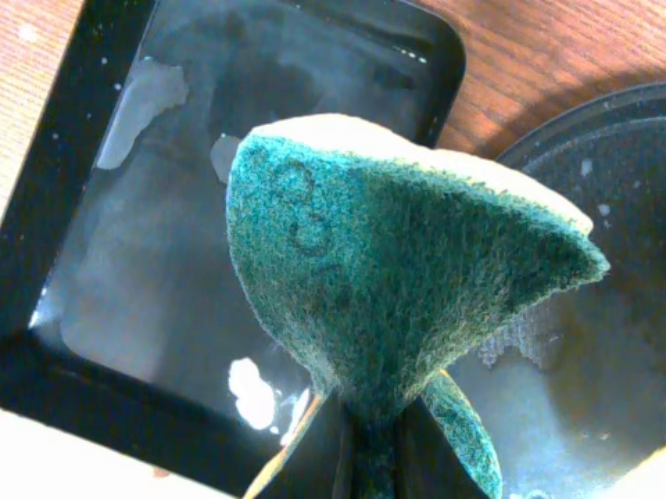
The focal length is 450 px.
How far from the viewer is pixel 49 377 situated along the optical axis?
0.273 m

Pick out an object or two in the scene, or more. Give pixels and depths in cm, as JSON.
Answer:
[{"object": "smaller rectangular black tray", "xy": [122, 264], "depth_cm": 27.8}, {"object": "green sponge", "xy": [385, 264], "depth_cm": 7.4}]

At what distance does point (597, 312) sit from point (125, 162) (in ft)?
0.968

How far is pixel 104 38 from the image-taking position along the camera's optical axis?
0.247 m

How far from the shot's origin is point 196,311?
27.7cm

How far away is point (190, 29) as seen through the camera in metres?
0.269

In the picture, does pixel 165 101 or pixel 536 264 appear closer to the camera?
pixel 536 264

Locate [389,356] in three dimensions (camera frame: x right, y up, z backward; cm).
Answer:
(1.0, -1.8, -7.6)

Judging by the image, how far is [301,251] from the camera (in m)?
0.080

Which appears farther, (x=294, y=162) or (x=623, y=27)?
(x=623, y=27)

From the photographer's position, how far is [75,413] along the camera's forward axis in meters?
0.258

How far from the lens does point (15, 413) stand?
0.803ft

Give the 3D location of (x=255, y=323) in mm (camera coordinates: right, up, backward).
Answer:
(-45, -45, -275)

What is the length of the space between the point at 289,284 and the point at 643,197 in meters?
0.259

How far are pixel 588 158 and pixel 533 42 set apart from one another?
7.7cm

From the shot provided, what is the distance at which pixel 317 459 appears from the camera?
0.208 ft

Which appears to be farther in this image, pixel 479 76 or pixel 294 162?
pixel 479 76

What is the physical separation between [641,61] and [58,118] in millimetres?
328
